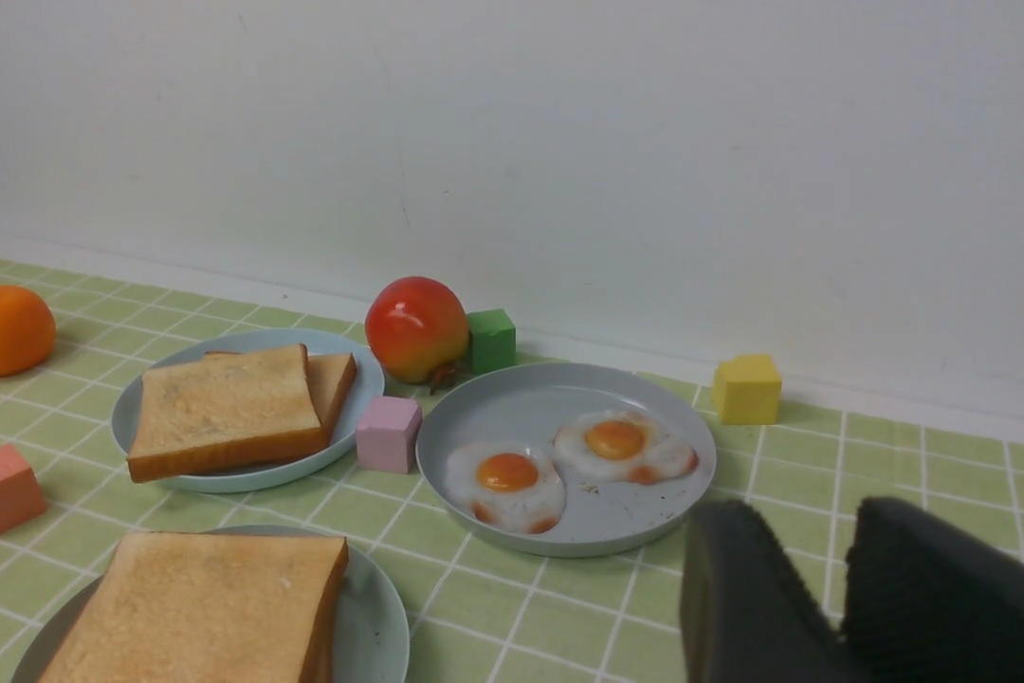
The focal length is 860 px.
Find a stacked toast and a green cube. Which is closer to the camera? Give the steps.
Stacked toast: at (198, 607), depth: about 40.3 cm
Green cube: at (490, 340), depth: about 63.7 cm
Depths: 40.3 < 63.7
Closer to the camera: stacked toast
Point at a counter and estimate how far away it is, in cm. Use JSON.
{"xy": [924, 474], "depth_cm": 52.8}
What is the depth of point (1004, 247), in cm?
53.0
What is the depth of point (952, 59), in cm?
49.5
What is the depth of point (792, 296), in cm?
60.0
